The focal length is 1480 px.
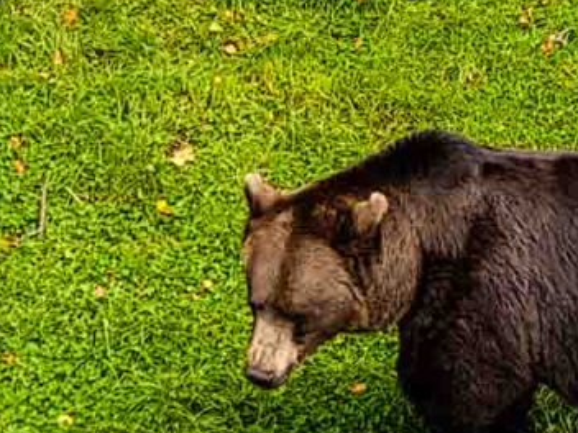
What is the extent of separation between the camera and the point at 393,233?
17.8 ft

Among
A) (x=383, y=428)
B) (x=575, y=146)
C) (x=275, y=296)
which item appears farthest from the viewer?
(x=575, y=146)

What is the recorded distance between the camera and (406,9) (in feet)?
28.3

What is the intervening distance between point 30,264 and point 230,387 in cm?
121

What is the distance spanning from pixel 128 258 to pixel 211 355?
73cm

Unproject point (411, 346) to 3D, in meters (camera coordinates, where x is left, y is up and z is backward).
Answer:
(-0.47, -0.50, -5.67)

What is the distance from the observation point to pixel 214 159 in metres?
7.61

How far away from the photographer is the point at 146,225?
7239 mm

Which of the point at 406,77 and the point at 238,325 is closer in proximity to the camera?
the point at 238,325

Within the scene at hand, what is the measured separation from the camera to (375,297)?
17.8 feet

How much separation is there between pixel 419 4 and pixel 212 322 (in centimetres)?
282

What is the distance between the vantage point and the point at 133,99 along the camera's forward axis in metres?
7.84

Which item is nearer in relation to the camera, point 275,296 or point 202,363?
point 275,296

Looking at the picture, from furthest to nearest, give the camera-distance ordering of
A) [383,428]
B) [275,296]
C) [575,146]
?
[575,146] → [383,428] → [275,296]

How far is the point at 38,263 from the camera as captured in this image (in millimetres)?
6964

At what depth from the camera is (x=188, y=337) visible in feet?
21.9

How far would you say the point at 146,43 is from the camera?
8.18 metres

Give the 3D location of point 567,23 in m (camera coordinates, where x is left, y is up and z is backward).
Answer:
(-1.62, 1.13, -8.72)

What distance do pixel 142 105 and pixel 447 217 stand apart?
9.06 ft

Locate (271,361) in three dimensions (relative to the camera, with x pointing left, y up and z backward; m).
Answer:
(0.06, -0.53, -5.35)

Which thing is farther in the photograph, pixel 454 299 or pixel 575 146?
pixel 575 146

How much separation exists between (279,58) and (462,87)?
1020 mm

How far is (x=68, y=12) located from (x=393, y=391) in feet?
10.1
